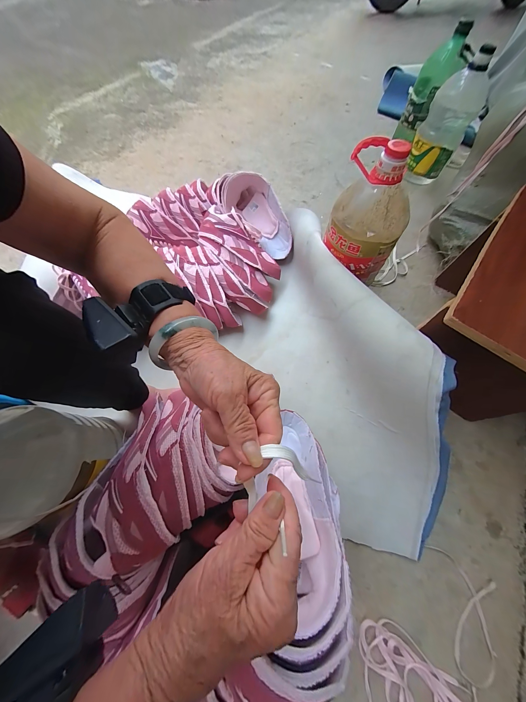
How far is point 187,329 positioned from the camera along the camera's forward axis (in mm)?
200

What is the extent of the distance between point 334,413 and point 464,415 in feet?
0.957

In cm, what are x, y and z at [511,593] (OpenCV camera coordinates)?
(44.8, 43.7, 41.3)

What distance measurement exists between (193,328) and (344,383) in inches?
17.49

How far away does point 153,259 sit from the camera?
0.232m

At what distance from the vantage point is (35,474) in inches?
10.92

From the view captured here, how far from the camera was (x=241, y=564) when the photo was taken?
0.442 feet

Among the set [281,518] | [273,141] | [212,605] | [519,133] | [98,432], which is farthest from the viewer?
[273,141]

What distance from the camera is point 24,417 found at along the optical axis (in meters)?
0.295

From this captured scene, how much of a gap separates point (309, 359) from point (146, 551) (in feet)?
1.500

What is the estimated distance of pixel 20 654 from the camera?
13.4cm

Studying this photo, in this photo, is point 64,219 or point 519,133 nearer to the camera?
point 64,219

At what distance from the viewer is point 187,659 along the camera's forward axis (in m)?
0.117

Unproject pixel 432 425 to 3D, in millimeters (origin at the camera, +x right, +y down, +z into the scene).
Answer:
(297, 130, 399)

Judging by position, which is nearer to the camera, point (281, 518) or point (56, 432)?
point (281, 518)

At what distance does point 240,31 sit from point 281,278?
2140mm

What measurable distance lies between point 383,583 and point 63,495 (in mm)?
554

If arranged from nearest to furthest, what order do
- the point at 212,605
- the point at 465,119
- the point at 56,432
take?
the point at 212,605 < the point at 56,432 < the point at 465,119

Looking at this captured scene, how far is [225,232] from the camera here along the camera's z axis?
0.582 metres

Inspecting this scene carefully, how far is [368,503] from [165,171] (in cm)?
130.2

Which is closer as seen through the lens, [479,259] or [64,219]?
[64,219]

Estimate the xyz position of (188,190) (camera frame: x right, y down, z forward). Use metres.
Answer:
(-0.217, -0.469, 0.670)

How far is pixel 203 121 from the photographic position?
112.1 centimetres
